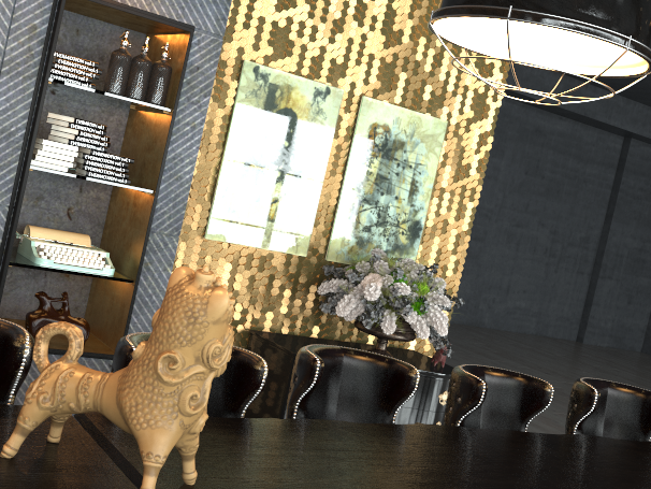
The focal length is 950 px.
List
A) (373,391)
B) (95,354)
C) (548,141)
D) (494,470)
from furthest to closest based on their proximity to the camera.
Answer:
(548,141) > (95,354) > (373,391) > (494,470)

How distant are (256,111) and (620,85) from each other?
10.8 m

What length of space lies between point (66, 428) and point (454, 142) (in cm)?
449

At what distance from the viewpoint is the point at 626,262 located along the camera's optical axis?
688 inches

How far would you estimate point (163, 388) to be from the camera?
2067 mm

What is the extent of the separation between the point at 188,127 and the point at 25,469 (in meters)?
3.28

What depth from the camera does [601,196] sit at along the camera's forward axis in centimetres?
1708

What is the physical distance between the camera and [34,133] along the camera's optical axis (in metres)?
4.72

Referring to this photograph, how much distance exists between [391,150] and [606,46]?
3.48m

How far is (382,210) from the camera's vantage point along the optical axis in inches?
246

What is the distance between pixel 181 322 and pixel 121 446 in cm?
54

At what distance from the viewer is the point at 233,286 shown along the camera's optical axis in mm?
5800

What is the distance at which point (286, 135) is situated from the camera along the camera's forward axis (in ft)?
19.0

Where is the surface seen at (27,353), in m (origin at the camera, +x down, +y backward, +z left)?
(0.30, -2.63, 0.82)

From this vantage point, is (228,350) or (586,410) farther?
(586,410)

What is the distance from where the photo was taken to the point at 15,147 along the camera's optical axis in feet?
15.5

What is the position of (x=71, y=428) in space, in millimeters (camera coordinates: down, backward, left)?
(473, -2479, 655)

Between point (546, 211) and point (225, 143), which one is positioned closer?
point (225, 143)

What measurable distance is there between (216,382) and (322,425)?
37cm

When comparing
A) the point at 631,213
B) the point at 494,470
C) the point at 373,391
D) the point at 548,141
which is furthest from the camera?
the point at 631,213

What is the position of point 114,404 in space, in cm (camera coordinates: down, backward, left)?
(35, -213, 47)

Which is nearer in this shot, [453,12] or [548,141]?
[453,12]

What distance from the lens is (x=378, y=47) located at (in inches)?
239
